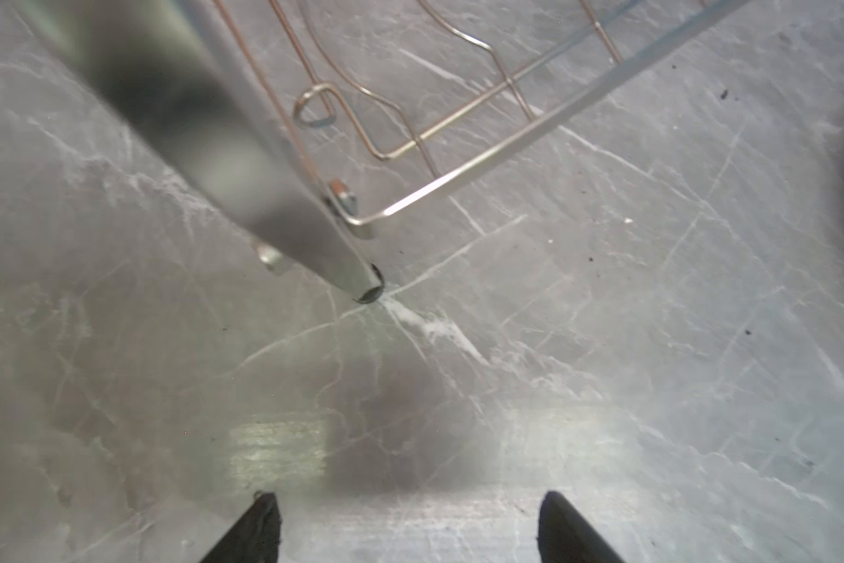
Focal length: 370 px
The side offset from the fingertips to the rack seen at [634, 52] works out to 0.105 m to the right.
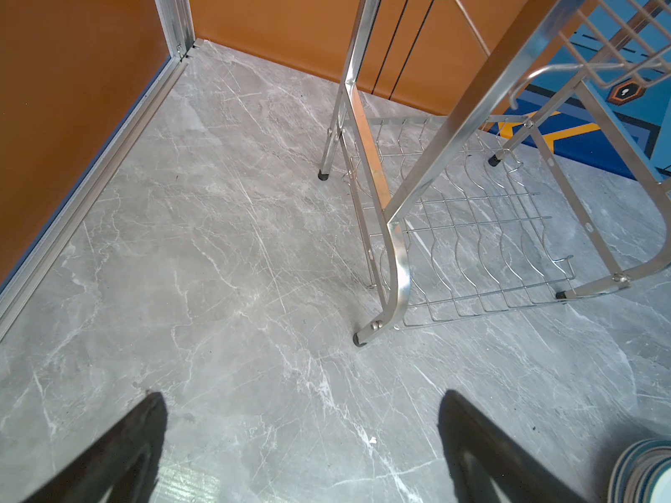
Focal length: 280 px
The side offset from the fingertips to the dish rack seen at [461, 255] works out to 0.231 m to the right.
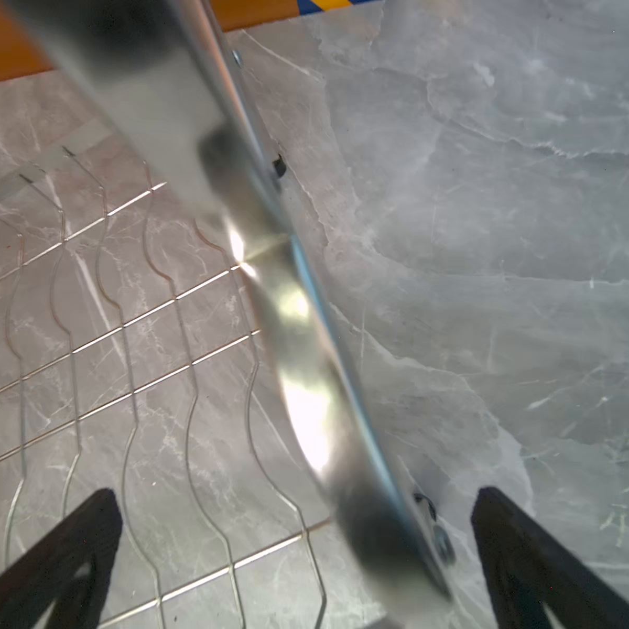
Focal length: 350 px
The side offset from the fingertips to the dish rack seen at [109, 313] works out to 0.143 m to the left.
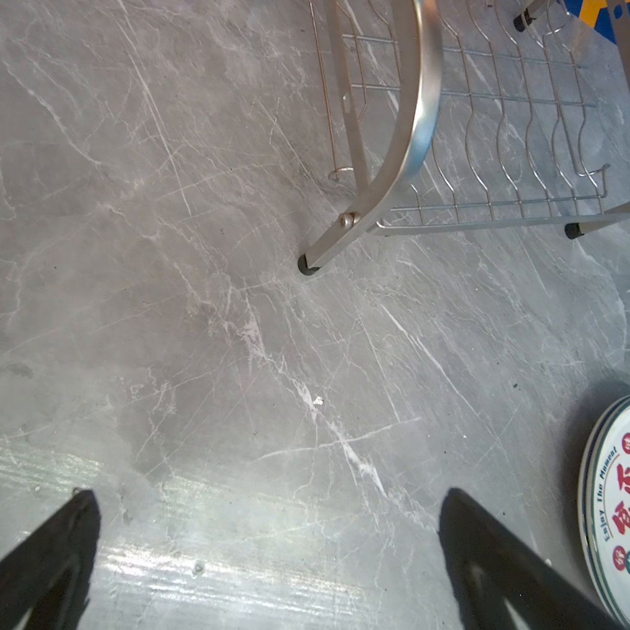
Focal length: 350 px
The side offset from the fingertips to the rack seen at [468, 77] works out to 0.208 m to the right.
